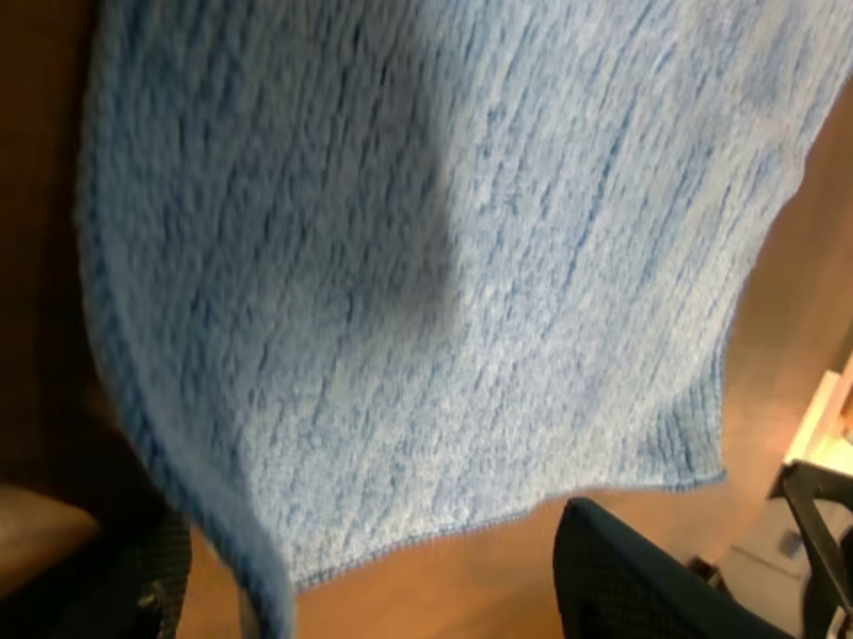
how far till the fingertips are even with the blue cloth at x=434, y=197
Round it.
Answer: 4 cm from the fingertips.
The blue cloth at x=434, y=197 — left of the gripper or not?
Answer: no
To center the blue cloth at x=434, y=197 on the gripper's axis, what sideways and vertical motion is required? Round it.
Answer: You'd move 1 cm right and 4 cm up.
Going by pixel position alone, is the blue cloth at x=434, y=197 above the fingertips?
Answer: Yes.
